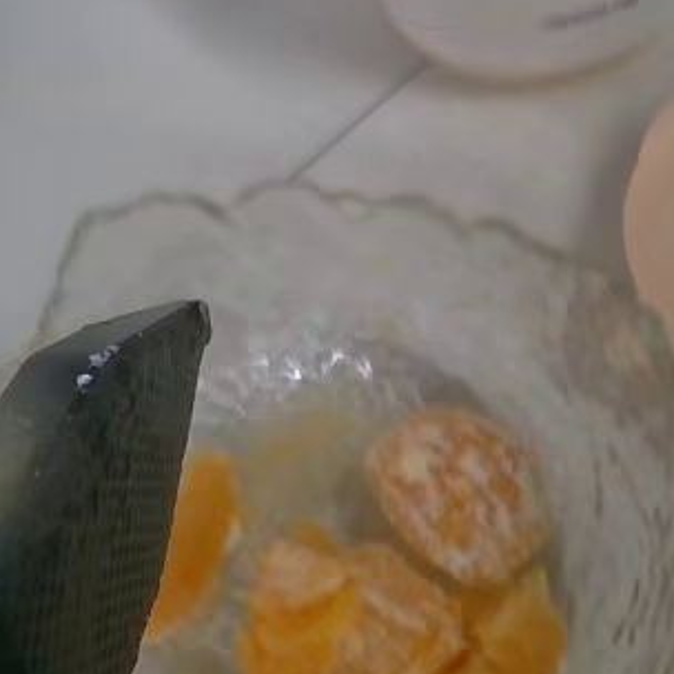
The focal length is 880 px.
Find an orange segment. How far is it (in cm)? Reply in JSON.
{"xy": [207, 513], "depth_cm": 23.9}
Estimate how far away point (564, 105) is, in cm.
33.4
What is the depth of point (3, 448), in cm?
6.3
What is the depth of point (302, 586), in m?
0.224
